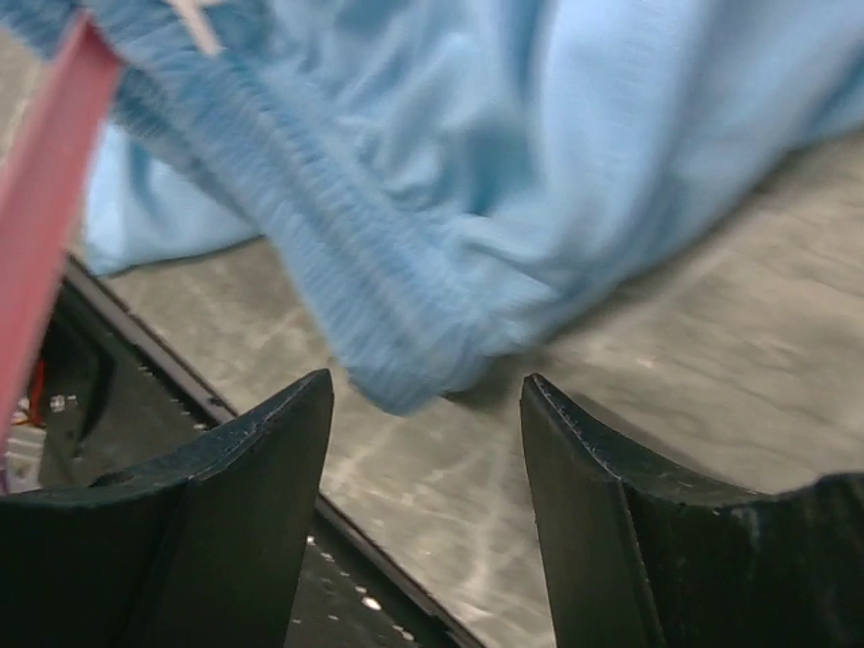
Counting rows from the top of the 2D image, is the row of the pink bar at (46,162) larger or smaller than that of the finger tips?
The row number is smaller for the pink bar at (46,162).
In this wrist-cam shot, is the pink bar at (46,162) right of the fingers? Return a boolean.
false
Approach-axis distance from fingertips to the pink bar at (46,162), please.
Looks like 0.025 m.
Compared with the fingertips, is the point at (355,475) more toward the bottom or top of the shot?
The point at (355,475) is closer to the bottom edge than the fingertips.
